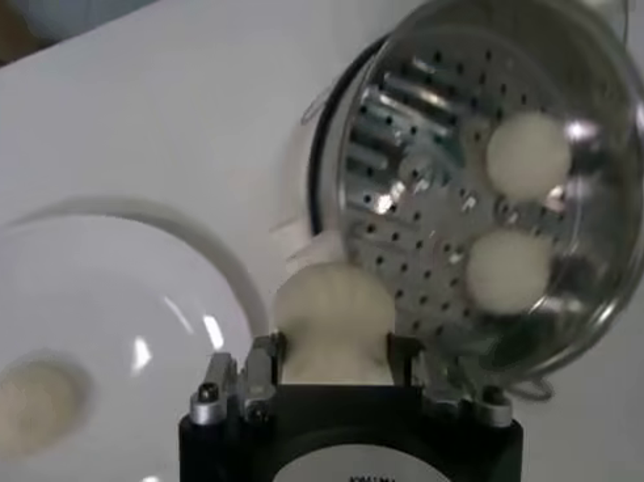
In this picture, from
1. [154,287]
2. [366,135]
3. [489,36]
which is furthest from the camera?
[154,287]

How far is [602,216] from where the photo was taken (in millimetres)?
417

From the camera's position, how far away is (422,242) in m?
0.381

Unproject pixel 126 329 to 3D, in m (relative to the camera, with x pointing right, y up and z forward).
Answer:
(-0.197, -0.089, 0.432)

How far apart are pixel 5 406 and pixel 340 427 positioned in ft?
1.224

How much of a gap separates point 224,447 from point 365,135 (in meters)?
0.278

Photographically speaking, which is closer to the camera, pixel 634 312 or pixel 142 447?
pixel 142 447

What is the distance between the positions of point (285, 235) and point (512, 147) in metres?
0.207

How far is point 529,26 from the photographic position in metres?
0.368

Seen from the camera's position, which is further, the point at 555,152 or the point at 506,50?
the point at 506,50

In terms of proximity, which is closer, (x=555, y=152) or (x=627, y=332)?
(x=555, y=152)

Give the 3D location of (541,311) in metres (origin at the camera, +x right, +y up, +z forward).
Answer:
(0.209, -0.067, 0.416)

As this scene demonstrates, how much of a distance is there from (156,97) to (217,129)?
6.7 centimetres

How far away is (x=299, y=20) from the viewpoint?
0.491 metres

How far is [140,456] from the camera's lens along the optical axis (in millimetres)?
439

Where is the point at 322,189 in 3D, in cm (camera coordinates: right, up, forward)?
(0.0, 3.7, 31.2)

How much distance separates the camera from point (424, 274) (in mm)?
383

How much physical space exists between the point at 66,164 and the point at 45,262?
96mm

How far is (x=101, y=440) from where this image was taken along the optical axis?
0.428m

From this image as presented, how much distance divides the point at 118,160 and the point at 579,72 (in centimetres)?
44.0

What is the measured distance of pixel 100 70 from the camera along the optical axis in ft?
1.390

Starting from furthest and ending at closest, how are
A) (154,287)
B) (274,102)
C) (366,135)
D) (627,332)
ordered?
1. (627,332)
2. (274,102)
3. (154,287)
4. (366,135)

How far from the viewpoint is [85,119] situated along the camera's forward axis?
42.0 centimetres
